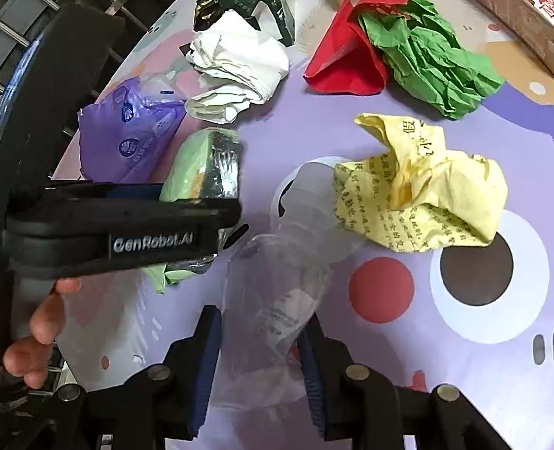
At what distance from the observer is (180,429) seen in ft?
0.20

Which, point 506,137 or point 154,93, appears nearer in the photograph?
point 506,137

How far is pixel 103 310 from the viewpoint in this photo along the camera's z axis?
0.23 metres

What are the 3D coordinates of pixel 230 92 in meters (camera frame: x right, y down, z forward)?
(-0.031, -0.091, 0.194)

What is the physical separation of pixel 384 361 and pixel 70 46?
0.17 metres

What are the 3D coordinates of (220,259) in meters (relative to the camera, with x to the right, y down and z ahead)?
(-0.035, 0.021, 0.189)

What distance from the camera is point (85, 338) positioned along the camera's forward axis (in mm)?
228

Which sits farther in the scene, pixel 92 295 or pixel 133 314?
pixel 92 295

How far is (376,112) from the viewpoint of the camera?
17.8cm

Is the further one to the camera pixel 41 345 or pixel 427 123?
pixel 427 123

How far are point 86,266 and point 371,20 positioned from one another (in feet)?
0.61

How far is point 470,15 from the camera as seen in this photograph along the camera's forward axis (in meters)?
0.17

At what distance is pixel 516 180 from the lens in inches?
4.91

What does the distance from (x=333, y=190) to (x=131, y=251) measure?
4.51 inches

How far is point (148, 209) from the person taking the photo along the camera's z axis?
0.307ft

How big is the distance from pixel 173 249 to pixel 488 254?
0.14m

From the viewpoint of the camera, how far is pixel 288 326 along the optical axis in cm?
10.5
